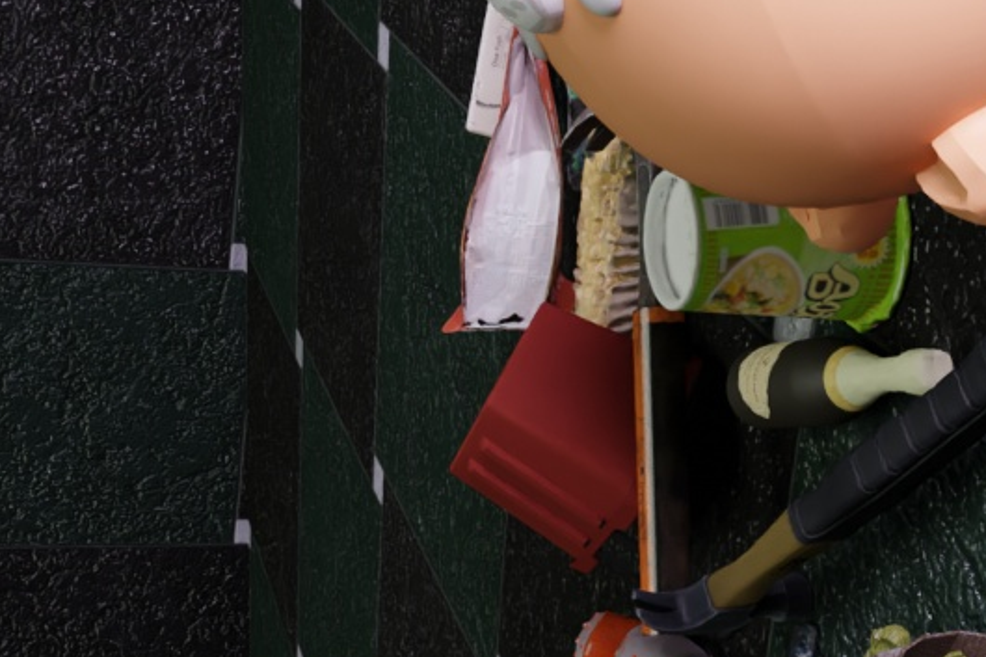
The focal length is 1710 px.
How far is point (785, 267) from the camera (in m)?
0.79
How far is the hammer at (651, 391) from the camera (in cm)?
96.2
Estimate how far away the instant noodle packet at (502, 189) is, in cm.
116.6
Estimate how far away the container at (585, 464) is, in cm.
106.2
